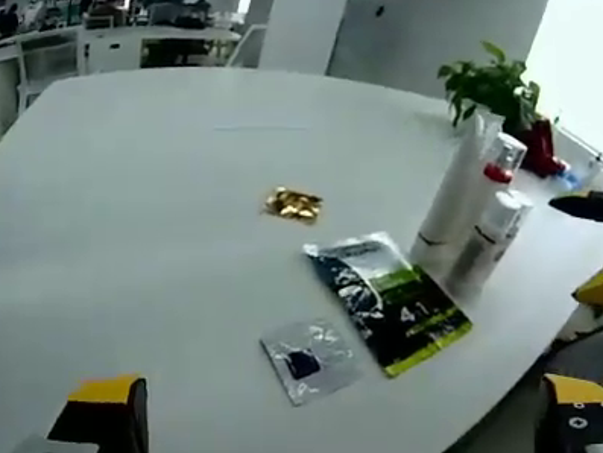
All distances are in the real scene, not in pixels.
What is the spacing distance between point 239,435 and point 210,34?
2719 mm

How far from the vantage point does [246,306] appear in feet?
0.87

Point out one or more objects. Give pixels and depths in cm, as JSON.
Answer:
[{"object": "potted green plant", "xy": [495, 85], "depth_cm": 80.4}]

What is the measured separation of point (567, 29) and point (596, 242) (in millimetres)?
2143

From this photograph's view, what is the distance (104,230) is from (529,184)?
96.9cm

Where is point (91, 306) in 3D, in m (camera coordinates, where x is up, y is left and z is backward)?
(-0.065, 0.182, -0.228)

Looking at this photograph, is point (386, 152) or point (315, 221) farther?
point (386, 152)

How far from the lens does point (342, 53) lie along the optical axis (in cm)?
343.4

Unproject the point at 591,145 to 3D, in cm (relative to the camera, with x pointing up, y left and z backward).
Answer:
(62.1, -204.5, -154.7)

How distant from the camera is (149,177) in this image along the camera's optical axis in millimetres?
396

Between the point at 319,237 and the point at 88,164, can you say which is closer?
the point at 319,237

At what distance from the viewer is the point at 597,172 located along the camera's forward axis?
0.98 meters

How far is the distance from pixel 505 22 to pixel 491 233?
8.885 feet

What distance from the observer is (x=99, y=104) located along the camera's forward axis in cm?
59.5

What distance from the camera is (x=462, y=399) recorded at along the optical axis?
21.7 cm

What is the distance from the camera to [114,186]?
14.41 inches

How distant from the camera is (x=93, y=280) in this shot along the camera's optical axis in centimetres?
24.8

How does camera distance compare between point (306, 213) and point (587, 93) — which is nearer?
point (306, 213)
